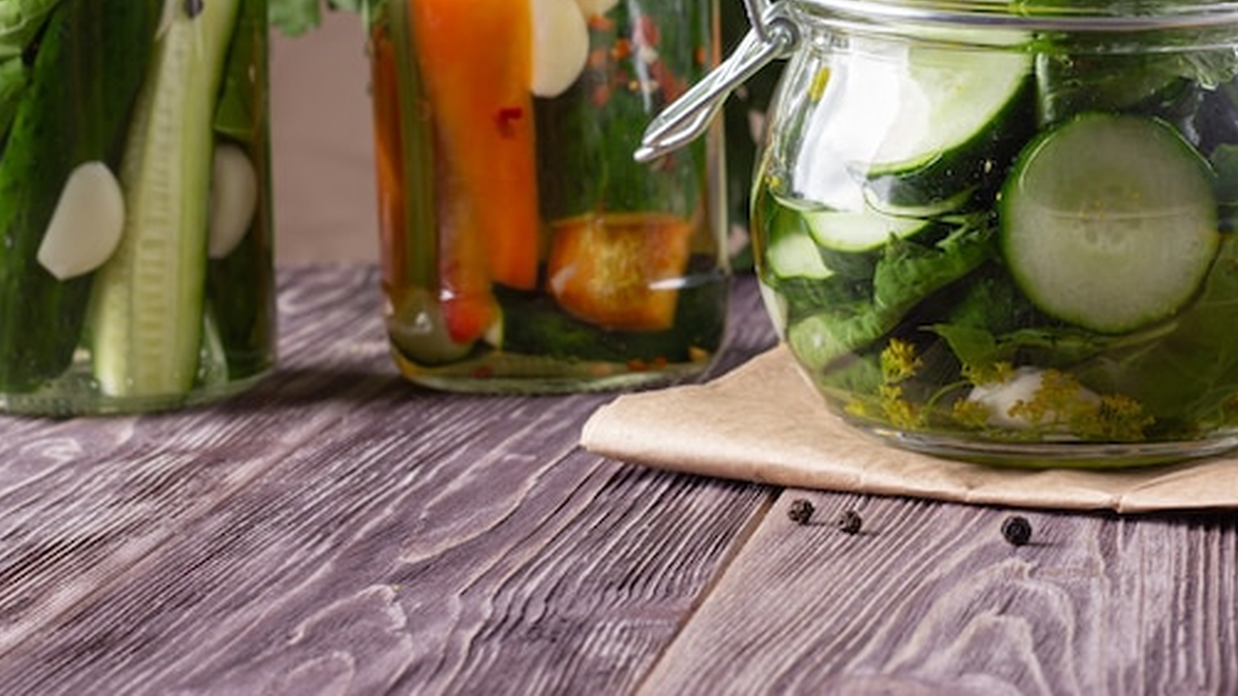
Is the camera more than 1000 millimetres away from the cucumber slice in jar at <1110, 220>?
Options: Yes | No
No

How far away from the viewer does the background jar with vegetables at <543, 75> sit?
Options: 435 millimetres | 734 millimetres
734 millimetres

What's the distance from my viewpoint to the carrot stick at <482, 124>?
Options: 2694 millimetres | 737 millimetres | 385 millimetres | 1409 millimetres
737 millimetres

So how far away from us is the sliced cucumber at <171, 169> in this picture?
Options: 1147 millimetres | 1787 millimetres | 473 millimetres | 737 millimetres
737 millimetres

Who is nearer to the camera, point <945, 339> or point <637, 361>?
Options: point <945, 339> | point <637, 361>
point <945, 339>

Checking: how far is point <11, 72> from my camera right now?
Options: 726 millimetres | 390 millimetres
726 millimetres

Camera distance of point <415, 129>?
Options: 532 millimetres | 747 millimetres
747 millimetres

